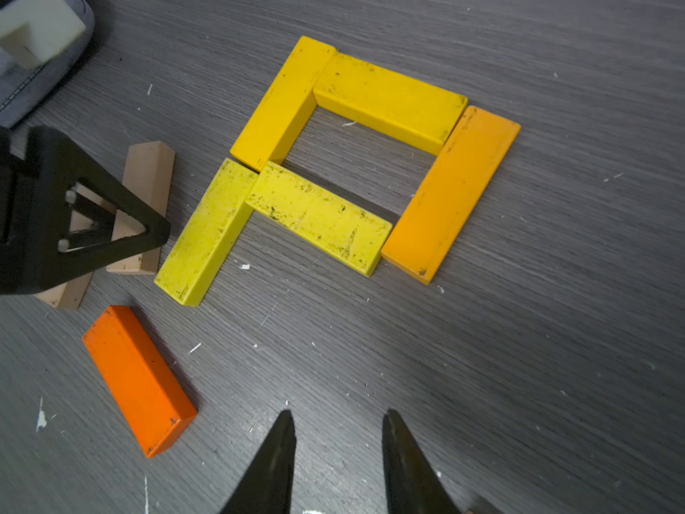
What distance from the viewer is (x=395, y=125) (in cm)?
16.7

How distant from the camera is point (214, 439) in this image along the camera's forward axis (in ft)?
0.550

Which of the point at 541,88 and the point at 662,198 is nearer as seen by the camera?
the point at 662,198

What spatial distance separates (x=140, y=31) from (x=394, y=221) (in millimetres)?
297

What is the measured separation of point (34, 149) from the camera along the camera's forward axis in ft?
0.414

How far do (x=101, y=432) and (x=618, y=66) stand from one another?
1.218ft

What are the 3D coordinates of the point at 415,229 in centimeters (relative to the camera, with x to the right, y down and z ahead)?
(3.8, -1.3, 14.9)

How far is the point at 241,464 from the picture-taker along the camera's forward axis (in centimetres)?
16.1

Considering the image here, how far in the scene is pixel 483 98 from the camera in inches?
6.72

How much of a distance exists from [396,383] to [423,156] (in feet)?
0.399

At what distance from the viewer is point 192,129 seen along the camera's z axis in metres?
0.225

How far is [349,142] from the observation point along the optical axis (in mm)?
188

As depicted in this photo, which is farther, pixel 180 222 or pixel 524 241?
pixel 180 222

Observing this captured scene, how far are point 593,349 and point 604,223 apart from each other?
0.058 m

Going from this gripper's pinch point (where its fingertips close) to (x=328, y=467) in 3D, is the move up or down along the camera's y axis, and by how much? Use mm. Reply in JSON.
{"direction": "down", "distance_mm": 51}

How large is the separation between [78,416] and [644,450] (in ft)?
1.038

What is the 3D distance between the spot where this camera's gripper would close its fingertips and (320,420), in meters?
0.068

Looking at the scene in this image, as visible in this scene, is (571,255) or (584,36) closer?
(571,255)

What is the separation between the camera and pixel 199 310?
7.41 inches

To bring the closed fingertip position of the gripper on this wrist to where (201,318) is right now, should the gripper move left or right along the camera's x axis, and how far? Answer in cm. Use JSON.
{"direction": "left", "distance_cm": 9.3}

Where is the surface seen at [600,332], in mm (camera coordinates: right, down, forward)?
(120, 33, 132)

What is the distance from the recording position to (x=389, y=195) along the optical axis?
173 millimetres

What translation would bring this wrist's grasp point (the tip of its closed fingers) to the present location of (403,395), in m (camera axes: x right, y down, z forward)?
(0.029, 0.015, 0.052)

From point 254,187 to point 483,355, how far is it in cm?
15.7

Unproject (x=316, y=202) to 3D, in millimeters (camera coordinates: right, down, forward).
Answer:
(-15, -29, 167)
